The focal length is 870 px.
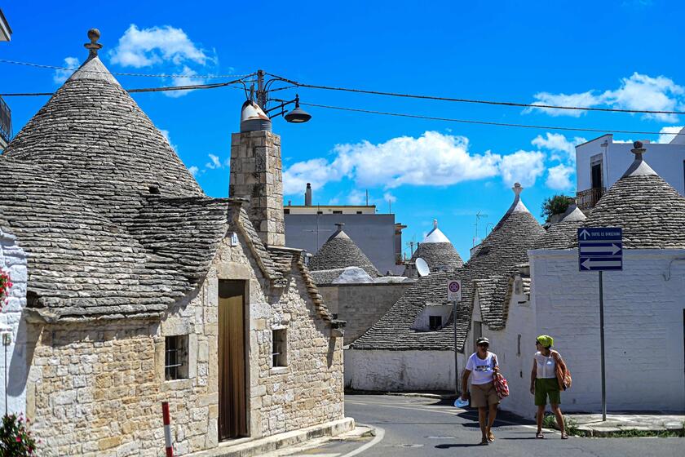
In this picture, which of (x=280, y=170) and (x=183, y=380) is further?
(x=280, y=170)

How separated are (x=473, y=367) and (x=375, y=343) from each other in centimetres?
1887

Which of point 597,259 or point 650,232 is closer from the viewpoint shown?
point 597,259

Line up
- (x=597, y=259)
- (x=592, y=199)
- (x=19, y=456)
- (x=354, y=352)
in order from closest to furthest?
(x=19, y=456) → (x=597, y=259) → (x=354, y=352) → (x=592, y=199)

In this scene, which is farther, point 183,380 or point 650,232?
point 650,232

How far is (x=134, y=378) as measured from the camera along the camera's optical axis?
1178 centimetres

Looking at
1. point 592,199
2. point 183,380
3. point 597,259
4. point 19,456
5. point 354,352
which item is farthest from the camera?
point 592,199

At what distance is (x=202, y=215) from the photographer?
571 inches

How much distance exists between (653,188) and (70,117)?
12.7 meters

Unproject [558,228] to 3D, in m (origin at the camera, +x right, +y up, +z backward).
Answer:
(5.60, -0.01, -22.53)

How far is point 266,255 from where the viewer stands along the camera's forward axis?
50.8ft

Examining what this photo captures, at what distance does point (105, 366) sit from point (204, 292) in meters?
2.50

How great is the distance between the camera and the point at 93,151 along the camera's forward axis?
16.4 metres

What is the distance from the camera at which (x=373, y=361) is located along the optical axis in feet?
101

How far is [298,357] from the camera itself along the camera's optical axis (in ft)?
53.3

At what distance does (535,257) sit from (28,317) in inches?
425

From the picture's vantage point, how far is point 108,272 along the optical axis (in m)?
12.2

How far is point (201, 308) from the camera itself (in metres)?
13.3

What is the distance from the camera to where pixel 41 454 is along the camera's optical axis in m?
10.2

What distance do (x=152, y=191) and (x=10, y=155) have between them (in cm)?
302

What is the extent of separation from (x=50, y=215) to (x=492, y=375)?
687 cm

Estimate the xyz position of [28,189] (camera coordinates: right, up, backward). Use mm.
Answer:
(-4793, 592, -13273)

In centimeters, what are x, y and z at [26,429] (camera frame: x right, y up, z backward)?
(-365, -232, -1003)
